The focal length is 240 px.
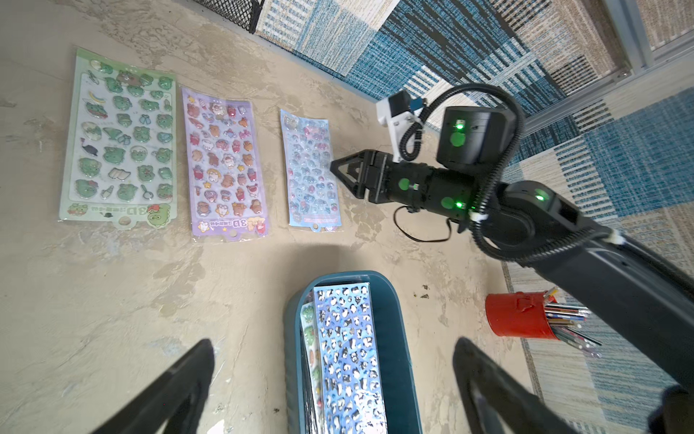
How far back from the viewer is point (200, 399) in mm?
85

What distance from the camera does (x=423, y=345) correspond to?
0.433m

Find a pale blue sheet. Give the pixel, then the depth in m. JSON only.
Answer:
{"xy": [312, 173], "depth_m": 0.404}

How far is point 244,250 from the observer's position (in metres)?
0.313

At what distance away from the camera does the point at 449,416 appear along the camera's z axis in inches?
16.54

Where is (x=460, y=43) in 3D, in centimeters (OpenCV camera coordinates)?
(26.0, -32.5, 50.3)

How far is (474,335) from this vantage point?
521 millimetres

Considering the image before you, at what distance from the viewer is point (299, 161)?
39.8cm

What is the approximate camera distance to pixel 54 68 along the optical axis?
260mm

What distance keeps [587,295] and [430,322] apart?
0.883 ft

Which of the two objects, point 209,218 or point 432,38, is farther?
point 432,38

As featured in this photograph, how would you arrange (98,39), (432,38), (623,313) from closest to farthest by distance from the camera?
(623,313) < (98,39) < (432,38)

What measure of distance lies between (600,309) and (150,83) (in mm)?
543

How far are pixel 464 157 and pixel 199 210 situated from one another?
1.005 feet

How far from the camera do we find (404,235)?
0.489 m

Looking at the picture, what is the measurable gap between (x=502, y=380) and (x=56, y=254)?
0.339 metres

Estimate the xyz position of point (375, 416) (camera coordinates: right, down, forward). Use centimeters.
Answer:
(5.0, 24.4, 30.7)

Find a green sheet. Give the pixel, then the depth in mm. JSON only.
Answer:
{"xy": [118, 138], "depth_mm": 272}

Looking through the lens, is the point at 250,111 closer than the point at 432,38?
Yes

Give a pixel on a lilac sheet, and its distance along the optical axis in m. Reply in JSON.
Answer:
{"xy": [225, 167], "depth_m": 0.330}
